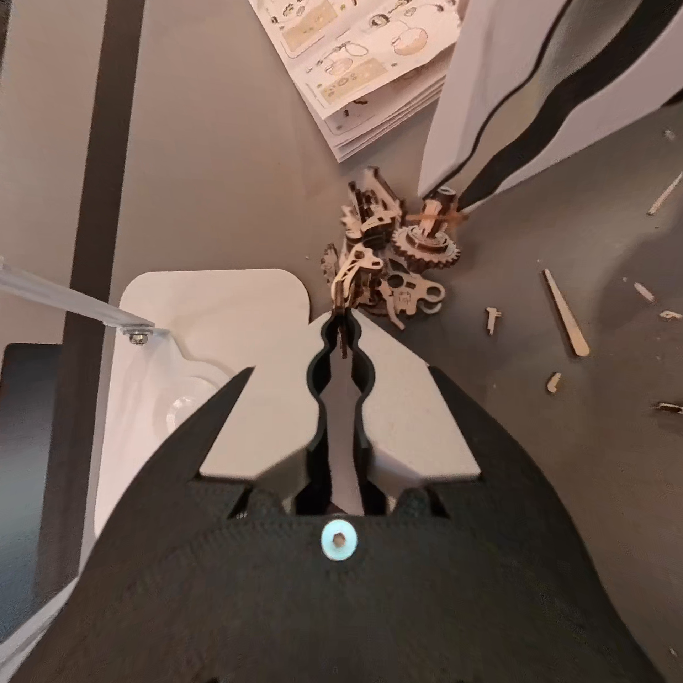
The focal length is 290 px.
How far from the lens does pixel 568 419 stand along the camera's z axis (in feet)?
0.531

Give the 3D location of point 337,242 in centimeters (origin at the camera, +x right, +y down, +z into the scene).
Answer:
(-0.3, -7.1, 20.4)

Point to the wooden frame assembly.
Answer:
(373, 273)

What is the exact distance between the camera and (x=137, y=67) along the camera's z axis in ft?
0.867

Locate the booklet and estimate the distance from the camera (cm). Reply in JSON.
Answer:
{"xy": [369, 63], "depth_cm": 18.6}

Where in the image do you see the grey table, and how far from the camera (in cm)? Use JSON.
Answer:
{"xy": [221, 166], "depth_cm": 23.3}

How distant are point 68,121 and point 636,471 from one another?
0.526m

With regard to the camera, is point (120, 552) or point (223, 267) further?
point (223, 267)

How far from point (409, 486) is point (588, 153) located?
8.78 inches

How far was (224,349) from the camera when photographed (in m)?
0.214

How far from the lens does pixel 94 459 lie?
0.237 m

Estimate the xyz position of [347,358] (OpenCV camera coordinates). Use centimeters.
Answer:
(0.4, 1.2, 19.5)

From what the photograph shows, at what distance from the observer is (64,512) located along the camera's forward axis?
23.9 centimetres

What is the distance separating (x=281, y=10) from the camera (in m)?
0.227

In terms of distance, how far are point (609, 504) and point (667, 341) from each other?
93 mm

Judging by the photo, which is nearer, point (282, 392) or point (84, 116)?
point (282, 392)

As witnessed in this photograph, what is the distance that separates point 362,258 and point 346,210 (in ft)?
0.186

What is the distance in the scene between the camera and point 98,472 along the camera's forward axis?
0.769ft

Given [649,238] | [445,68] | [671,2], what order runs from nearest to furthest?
[671,2], [649,238], [445,68]

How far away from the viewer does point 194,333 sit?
221 mm
